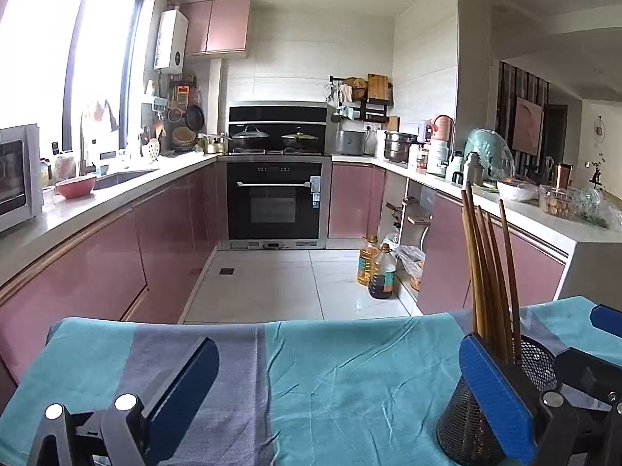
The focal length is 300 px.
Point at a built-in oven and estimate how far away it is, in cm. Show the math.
Location: (277, 198)
Edge pixels: (226, 202), (329, 203)
Size in the image = sqrt((329 - 226)^2 + (203 - 202)^2) = 103 px
Physical size ≈ 84.1 cm
Depth = focal length * physical size / size in the image = 300 * 84.1 / 103 = 245.0 cm
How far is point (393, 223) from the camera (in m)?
2.047
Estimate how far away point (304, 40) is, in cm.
235.3
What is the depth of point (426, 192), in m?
1.590
